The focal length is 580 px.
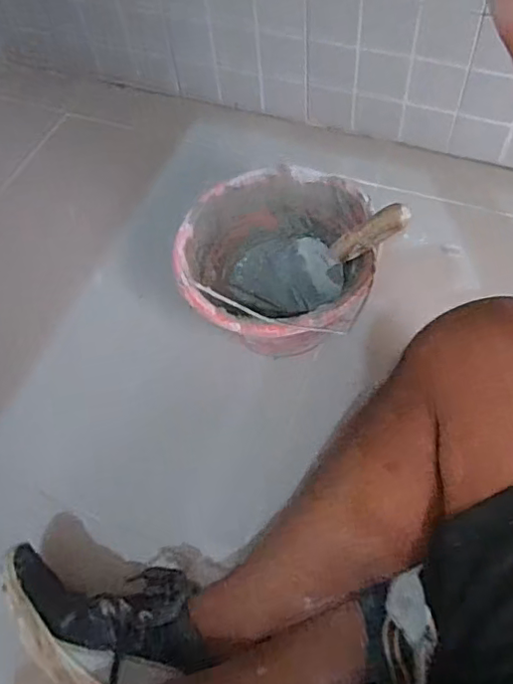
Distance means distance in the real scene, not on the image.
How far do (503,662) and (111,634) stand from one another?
337 millimetres

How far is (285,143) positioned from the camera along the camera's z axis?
3.100 ft

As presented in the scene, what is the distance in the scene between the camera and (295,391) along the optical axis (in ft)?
2.481

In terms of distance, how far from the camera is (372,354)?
2.490 feet

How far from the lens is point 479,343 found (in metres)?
0.497

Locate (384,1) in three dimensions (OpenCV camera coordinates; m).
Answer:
(0.180, -0.478, 0.742)

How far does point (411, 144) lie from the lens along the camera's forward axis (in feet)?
3.072

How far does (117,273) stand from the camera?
33.87 inches

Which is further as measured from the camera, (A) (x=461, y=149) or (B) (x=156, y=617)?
(A) (x=461, y=149)

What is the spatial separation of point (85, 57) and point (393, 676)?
1.080 metres

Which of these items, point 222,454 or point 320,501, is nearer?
point 320,501

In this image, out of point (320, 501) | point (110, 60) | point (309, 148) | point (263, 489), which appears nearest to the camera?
point (320, 501)

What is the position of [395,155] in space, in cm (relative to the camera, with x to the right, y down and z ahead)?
(23.9, -32.0, 94.2)

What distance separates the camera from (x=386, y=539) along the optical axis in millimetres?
526

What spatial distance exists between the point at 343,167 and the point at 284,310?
30.2 cm

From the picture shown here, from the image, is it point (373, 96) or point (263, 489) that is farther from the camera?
point (373, 96)

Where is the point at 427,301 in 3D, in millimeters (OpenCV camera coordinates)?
(239, -57, 787)

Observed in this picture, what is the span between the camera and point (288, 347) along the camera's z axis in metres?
0.764

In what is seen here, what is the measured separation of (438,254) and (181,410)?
430mm

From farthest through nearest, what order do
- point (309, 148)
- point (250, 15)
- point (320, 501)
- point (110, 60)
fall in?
point (110, 60) > point (309, 148) > point (250, 15) > point (320, 501)

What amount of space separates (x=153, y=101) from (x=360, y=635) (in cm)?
95.6

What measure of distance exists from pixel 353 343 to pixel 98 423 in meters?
0.346

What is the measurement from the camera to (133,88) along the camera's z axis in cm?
108.9
